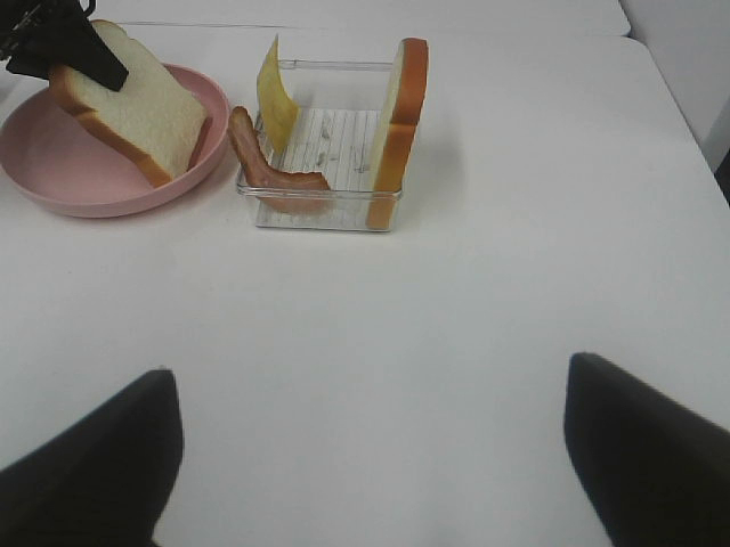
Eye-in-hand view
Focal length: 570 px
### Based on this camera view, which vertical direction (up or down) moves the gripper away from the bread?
down

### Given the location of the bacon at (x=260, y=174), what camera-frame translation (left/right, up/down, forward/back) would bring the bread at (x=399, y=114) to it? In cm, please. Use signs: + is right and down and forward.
-10.6, 3.2, 6.3

